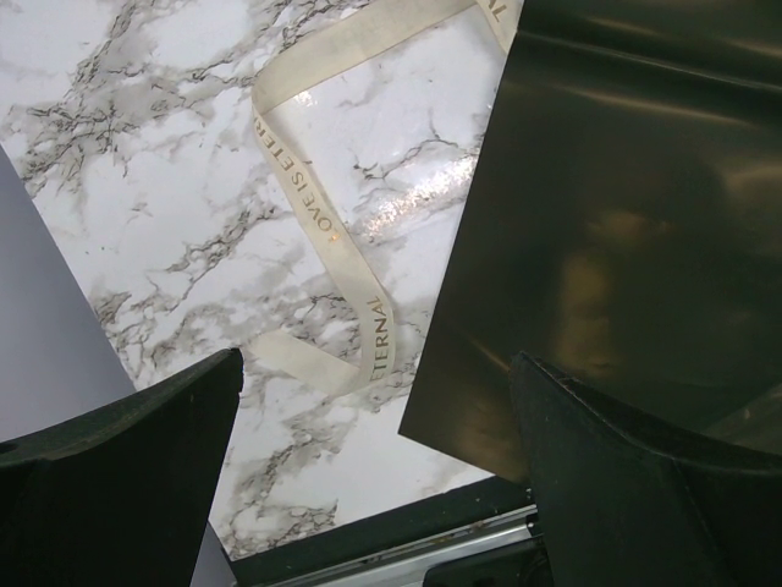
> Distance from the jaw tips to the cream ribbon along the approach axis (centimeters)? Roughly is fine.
Around 22 cm to go.
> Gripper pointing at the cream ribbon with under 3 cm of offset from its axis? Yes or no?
yes
